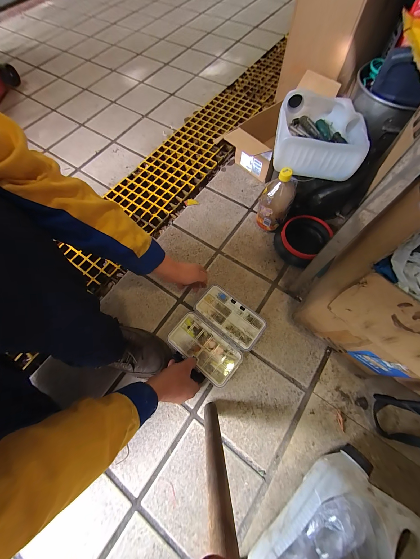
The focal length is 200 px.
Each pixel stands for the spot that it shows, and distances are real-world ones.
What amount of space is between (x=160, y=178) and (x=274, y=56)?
108.6 centimetres

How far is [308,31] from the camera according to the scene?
725 mm

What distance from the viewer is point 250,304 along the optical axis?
0.60 meters

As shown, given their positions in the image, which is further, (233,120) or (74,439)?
(233,120)

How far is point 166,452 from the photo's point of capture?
1.574 feet

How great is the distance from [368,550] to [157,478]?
42.9 centimetres

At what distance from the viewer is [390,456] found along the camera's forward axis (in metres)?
0.46

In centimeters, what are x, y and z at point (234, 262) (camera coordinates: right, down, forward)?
(7.9, -5.6, 65.6)

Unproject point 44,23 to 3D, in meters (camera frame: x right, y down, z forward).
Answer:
(-1.192, -1.838, 1.451)

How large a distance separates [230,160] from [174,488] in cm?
104.8

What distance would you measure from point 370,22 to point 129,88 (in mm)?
1061

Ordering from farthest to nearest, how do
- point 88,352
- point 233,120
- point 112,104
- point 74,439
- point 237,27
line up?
point 237,27, point 112,104, point 233,120, point 88,352, point 74,439

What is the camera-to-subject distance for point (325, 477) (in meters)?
0.40

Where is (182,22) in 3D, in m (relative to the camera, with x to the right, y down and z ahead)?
(-0.183, -1.734, 1.359)

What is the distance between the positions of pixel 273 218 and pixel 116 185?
2.070ft

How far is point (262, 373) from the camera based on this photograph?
53.1 centimetres

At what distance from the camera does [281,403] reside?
1.658 ft

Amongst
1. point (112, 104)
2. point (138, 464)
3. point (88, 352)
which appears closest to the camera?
point (88, 352)

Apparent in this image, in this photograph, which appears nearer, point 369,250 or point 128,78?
point 369,250

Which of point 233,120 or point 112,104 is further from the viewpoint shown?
point 112,104

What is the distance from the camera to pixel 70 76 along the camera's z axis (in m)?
1.15

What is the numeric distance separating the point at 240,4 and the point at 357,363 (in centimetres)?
232.0

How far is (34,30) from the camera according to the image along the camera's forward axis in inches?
55.46
